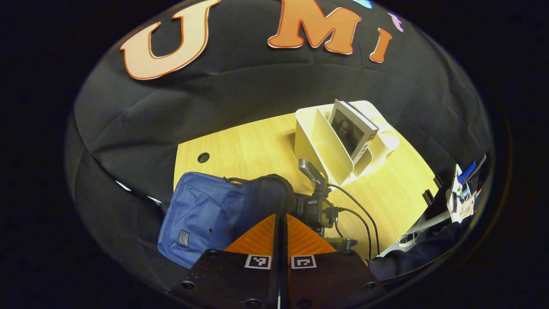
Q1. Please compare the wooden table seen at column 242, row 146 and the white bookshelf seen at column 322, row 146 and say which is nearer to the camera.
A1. white bookshelf

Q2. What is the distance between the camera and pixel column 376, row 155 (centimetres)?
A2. 43.2

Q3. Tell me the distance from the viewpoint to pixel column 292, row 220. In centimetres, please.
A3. 12.5

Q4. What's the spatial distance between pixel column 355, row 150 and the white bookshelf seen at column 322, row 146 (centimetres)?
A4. 14.2

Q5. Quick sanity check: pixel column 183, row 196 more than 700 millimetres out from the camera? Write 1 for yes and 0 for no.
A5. 0

